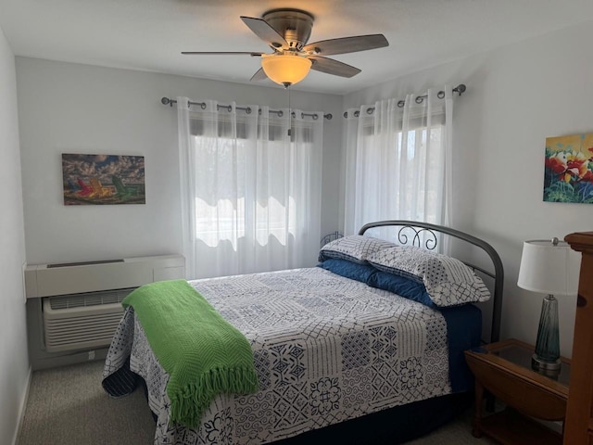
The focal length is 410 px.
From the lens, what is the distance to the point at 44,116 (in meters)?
3.36

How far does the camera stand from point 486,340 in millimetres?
3074

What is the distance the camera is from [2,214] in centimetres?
234

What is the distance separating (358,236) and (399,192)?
1.82 ft

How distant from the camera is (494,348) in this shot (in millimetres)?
2604

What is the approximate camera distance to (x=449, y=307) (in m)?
2.64

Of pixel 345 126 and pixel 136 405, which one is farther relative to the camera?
pixel 345 126

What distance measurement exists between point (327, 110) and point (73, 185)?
263cm

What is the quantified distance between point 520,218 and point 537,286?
77cm

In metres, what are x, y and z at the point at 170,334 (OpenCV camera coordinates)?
(-0.65, 0.58, 2.13)

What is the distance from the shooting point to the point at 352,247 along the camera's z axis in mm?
3447

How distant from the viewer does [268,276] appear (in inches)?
134

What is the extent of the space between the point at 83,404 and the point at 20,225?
1.41 metres

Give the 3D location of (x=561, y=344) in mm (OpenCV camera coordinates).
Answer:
(1649, 760, 2584)

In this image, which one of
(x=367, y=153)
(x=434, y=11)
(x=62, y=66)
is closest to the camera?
(x=434, y=11)

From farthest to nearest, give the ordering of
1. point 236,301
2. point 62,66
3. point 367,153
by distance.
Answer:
point 367,153 > point 62,66 > point 236,301

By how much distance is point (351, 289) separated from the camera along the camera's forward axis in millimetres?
3037

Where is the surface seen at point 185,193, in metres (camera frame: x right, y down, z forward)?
(-1.02, -0.27, 3.81)

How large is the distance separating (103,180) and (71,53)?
39.9 inches

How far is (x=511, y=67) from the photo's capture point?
2855mm

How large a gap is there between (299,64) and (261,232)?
2198mm

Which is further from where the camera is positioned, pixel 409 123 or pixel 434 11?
pixel 409 123

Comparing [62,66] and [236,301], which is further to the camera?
[62,66]
